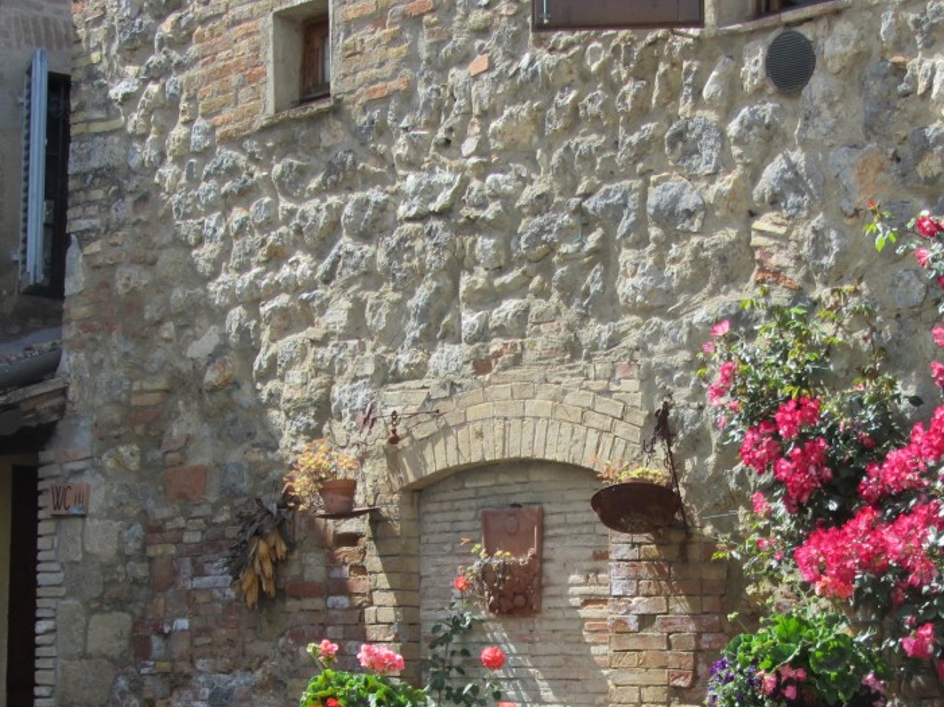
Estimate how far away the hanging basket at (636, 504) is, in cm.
673.8
